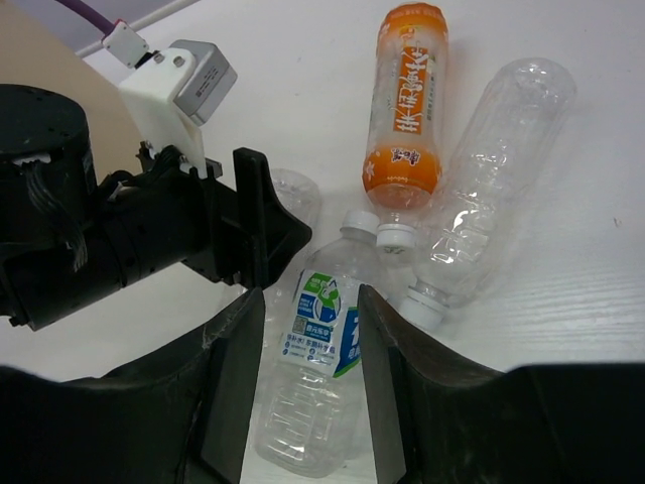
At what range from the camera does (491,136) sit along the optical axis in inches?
11.09

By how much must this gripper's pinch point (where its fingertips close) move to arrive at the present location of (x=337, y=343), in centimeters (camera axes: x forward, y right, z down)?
(12.4, 1.4, 4.8)

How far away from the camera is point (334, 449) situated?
11.35 inches

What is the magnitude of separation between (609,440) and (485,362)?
0.934 ft

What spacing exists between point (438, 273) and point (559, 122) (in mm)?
138

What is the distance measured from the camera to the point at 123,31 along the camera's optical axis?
21.6cm

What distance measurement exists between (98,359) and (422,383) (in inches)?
18.95

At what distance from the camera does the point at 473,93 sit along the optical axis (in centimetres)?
36.1

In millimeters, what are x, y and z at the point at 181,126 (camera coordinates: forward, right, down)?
(208, -75, -62)

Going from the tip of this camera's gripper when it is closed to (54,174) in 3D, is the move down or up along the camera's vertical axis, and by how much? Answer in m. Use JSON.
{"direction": "up", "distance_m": 0.048}

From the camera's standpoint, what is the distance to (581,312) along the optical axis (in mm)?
275

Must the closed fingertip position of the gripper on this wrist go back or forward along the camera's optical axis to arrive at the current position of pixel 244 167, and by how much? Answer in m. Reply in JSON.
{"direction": "forward", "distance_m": 0.081}

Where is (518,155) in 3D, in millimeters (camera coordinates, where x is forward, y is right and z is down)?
(271, 133, -61)

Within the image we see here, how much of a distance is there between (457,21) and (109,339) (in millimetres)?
503

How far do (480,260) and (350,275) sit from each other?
0.090 m

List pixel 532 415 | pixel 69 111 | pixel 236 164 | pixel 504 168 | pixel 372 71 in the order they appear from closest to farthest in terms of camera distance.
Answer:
1. pixel 532 415
2. pixel 69 111
3. pixel 236 164
4. pixel 504 168
5. pixel 372 71

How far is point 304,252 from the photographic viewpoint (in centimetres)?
34.8

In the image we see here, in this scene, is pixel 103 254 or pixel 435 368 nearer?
pixel 435 368

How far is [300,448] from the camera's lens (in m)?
0.268

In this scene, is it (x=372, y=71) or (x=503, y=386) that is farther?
(x=372, y=71)

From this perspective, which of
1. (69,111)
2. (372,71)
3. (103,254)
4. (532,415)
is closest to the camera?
(532,415)

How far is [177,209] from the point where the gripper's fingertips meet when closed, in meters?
0.122

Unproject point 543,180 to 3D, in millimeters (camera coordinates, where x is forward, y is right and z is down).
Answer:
(312, 173, -51)

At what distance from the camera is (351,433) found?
30.1cm

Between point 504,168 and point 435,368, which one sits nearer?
point 435,368

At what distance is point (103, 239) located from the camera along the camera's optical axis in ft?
0.668

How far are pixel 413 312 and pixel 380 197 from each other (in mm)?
94
